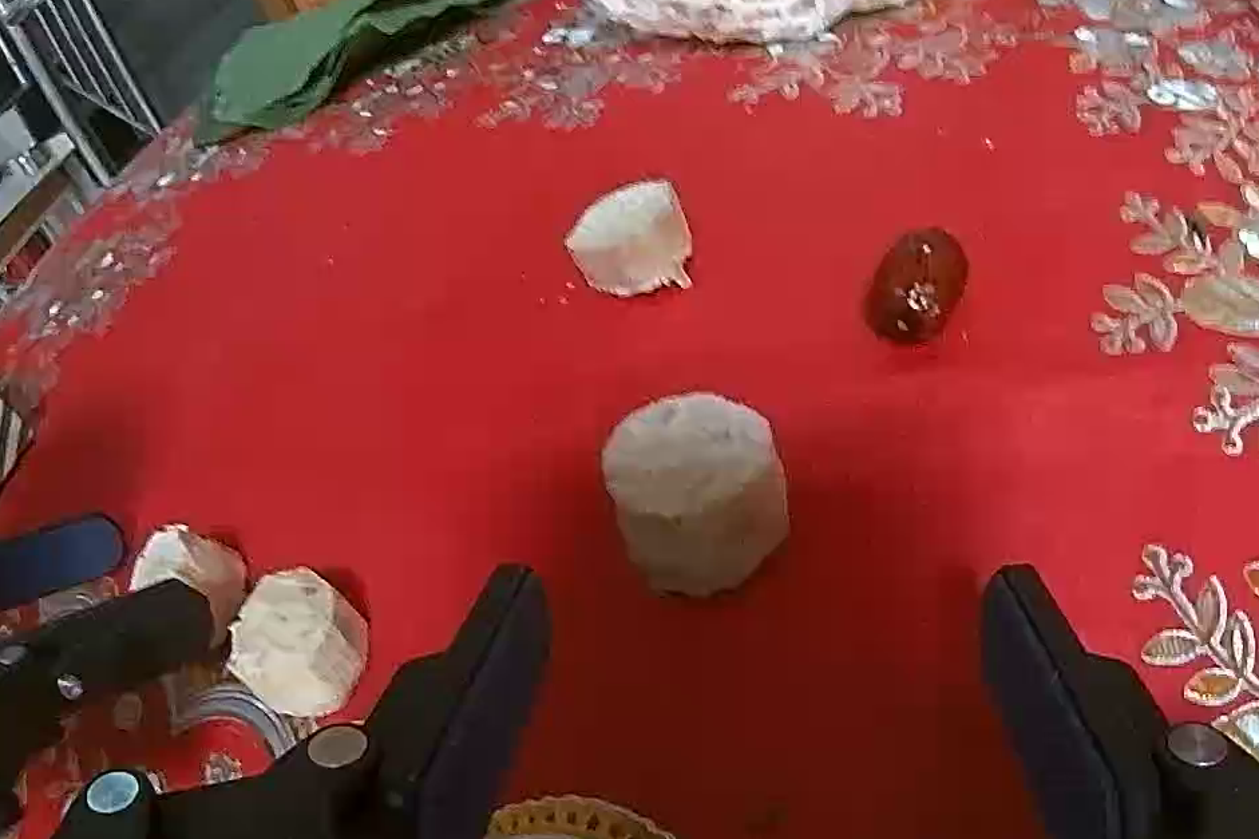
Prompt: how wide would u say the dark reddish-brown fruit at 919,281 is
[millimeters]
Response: 19 mm wide.

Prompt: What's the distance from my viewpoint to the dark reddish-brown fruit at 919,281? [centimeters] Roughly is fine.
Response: Depth: 17 cm.

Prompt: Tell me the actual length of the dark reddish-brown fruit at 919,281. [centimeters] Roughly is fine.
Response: I'd put the dark reddish-brown fruit at 919,281 at 3 cm.

